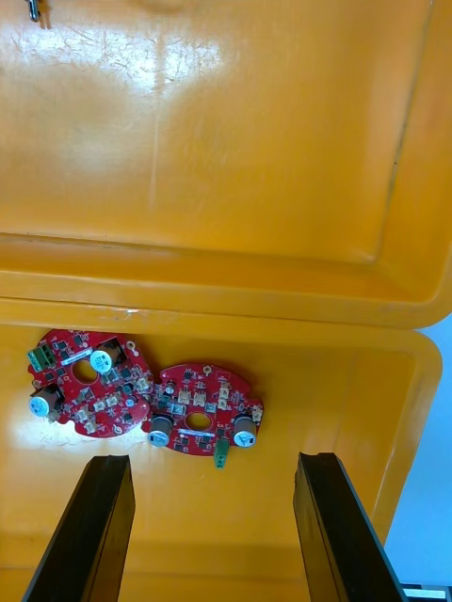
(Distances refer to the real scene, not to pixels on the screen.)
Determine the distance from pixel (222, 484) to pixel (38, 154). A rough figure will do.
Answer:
about 285 mm
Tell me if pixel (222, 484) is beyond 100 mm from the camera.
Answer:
yes
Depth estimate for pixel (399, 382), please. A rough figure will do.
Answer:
about 221 mm
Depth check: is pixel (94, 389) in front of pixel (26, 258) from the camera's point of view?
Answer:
no
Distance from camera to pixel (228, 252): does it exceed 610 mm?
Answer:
no
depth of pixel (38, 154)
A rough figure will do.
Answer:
about 227 mm
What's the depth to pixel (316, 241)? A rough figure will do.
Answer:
about 247 mm
